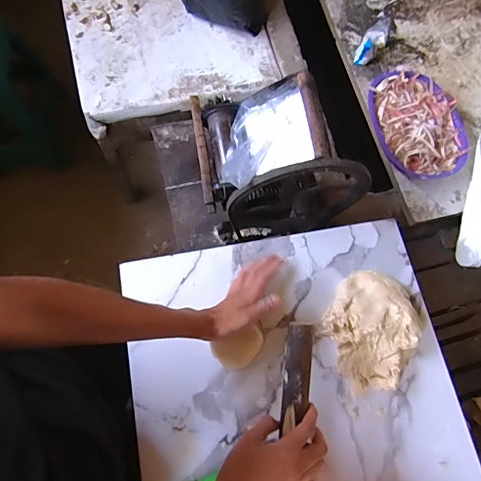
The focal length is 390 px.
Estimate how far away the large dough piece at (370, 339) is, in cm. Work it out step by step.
Opposite edges: (364, 270), (364, 392)
Actual size ≈ 19.5 cm
Size in pixels = 392 − 270 = 122 px
Distance = focal length × actual size / size in pixels = 390 × 19.5 / 122 = 62.3 cm
